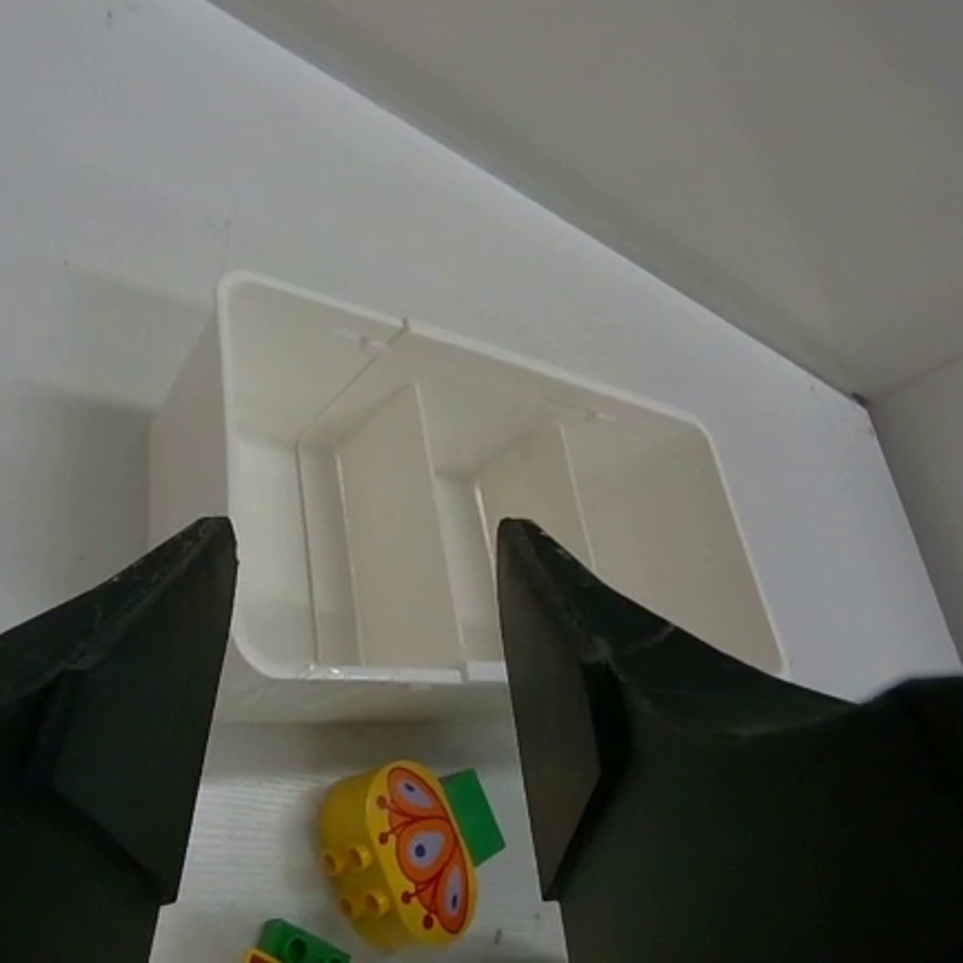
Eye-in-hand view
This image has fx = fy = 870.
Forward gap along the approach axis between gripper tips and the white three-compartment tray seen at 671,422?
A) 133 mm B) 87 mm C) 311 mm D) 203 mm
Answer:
D
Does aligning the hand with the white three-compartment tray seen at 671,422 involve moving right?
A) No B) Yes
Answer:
B
